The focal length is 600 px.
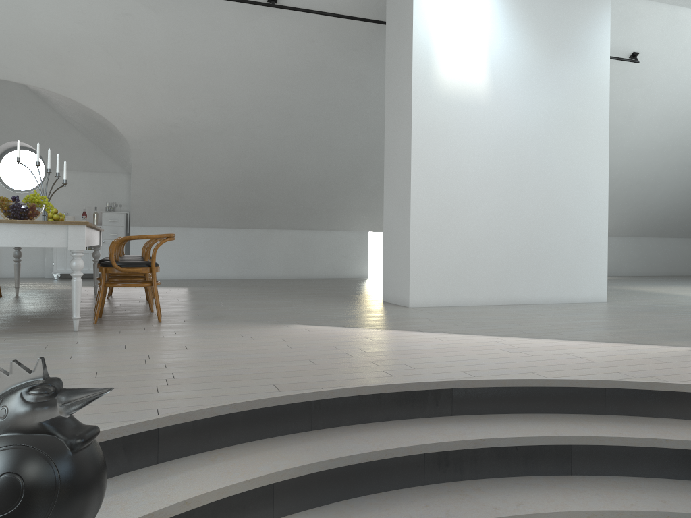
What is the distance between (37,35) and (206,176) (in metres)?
3.19

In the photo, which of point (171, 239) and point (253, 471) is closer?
point (253, 471)

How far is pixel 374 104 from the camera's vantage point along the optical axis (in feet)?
29.5

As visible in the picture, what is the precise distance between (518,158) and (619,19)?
136 inches

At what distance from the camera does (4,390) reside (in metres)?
1.39

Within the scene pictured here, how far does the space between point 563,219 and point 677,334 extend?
8.49 feet

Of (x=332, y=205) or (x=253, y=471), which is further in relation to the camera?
(x=332, y=205)

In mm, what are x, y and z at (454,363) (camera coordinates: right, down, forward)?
(613, 687, 3362)

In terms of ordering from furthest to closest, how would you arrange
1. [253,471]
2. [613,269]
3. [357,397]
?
1. [613,269]
2. [357,397]
3. [253,471]

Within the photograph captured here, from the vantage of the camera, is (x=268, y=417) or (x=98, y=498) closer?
(x=98, y=498)

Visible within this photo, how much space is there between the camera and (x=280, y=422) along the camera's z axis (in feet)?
8.49

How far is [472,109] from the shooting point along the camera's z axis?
6.59 metres

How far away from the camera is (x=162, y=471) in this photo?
2171 mm

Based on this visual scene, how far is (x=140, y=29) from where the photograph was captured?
7.24 meters

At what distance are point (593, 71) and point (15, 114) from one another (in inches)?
335

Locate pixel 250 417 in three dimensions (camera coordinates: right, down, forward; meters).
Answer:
(-0.40, 0.74, 2.51)

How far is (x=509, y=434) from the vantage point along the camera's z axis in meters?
2.66

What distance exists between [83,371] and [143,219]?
7.43 meters

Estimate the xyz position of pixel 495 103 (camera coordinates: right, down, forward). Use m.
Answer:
(1.68, -1.54, 6.69)

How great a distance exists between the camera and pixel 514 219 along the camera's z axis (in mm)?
6781

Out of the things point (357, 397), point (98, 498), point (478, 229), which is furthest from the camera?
point (478, 229)

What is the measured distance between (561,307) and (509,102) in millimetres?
2352

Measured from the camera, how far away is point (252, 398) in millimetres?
2547
